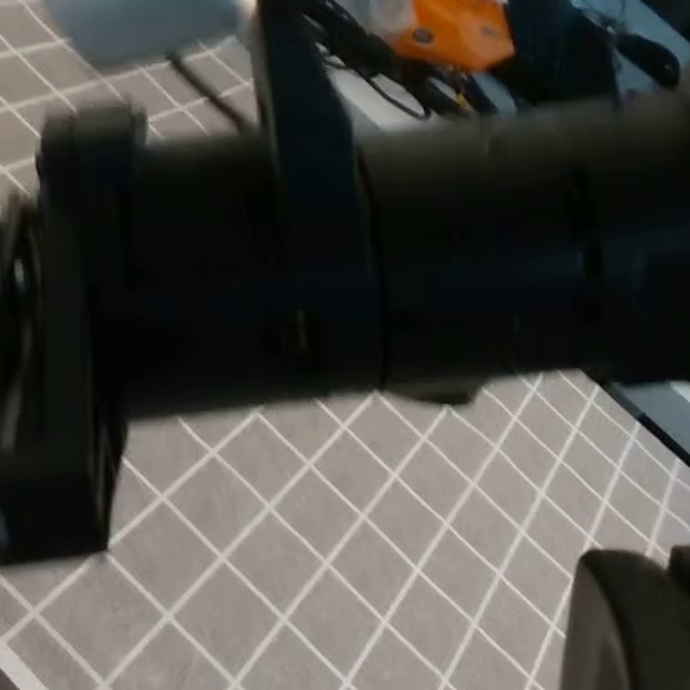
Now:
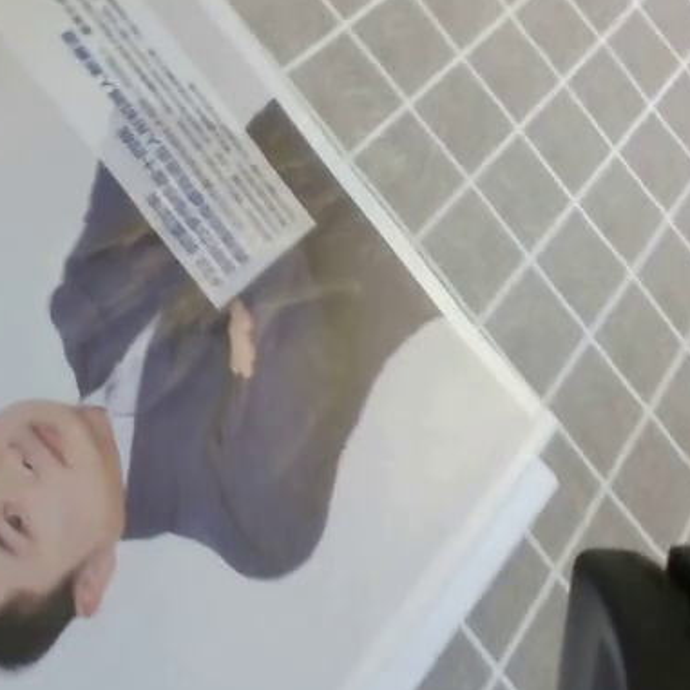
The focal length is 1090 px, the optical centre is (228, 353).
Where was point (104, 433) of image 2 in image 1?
out of view
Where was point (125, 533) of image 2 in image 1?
out of view
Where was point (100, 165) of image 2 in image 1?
out of view
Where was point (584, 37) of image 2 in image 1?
[345, 516]
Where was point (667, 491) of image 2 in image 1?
out of view
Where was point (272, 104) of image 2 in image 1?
out of view
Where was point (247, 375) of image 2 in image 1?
out of view
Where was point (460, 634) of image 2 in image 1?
out of view
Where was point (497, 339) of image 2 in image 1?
out of view
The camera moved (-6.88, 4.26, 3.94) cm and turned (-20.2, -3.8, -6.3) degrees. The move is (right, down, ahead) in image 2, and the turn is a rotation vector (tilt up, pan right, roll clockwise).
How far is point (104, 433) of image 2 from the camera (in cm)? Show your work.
Same point in image 1: out of view, so can't triangulate
Depth by eye ≈ 26.3 cm
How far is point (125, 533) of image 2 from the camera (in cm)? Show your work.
Same point in image 1: out of view, so can't triangulate
Depth by eye ≈ 25.6 cm
